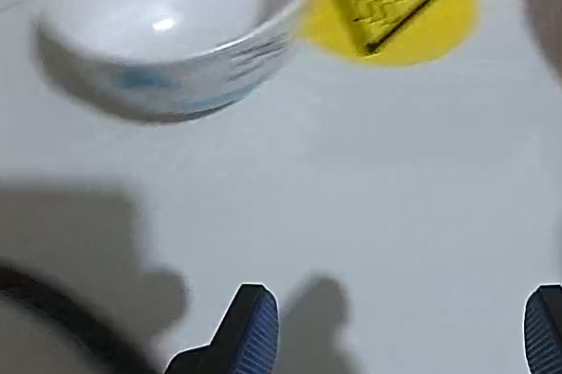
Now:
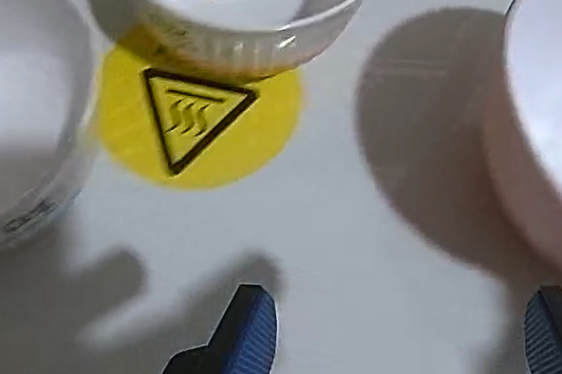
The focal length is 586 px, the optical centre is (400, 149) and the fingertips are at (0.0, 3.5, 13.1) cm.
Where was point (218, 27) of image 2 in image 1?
out of view
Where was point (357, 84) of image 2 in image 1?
out of view
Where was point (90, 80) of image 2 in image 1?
out of view
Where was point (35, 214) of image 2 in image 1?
[261, 55]
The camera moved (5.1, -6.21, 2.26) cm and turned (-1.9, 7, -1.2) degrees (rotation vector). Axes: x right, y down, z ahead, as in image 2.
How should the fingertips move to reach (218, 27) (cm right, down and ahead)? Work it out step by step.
Match in image 1: out of view, so can't triangulate
Estimated depth: about 19.9 cm
Right of the camera: about -6.5 cm
Down from the camera: about -4.4 cm
Offset = (right, down, depth) - fingertips = (-6.5, -4.4, 19.9) - (0.0, 3.5, 13.1) = (-6.5, -7.9, 6.8) cm
Would closing now pinch that exact spot? no
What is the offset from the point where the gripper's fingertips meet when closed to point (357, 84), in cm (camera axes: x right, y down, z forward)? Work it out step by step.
Match in image 1: out of view, so can't triangulate
Estimated depth: about 27.8 cm
Right of the camera = (x - centre x) * depth / focal length = (357 - 400) * 27.8 / 586 = -2.0 cm
Down from the camera = (y - centre y) * depth / focal length = (84 - 149) * 27.8 / 586 = -3.1 cm
Offset = (right, down, depth) - fingertips = (-2.0, -3.1, 27.8) - (0.0, 3.5, 13.1) = (-2.0, -6.6, 14.7) cm
Would closing now pinch that exact spot? no
